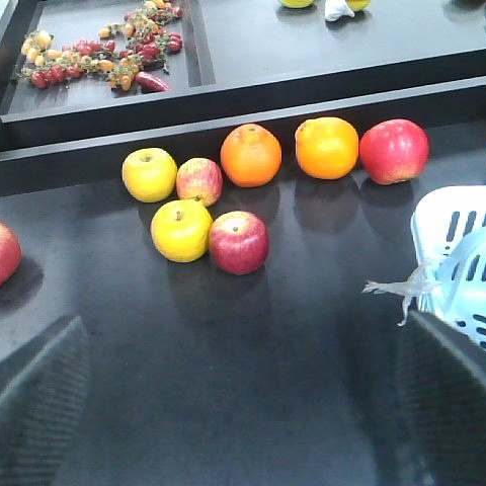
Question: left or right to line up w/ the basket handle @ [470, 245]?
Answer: right

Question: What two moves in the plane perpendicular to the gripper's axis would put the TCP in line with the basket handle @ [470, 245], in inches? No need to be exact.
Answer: right by 7 / down by 3

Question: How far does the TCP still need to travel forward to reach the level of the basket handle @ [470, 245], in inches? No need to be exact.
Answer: 10

